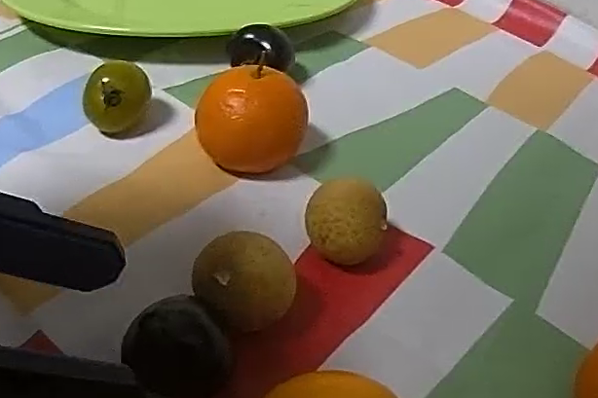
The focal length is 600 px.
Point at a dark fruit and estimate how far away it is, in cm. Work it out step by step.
Pixel: (174, 345)
Opposite edges: (144, 310), (212, 395)
Apparent span = √((212 − 144)² + (395 − 310)²) = 109 px
Real span ≈ 2.6 cm
Depth = focal length × real span / apparent span = 600 × 2.6 / 109 = 14.3 cm
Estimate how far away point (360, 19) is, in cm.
33.0
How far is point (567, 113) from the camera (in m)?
0.294
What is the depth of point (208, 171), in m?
0.212
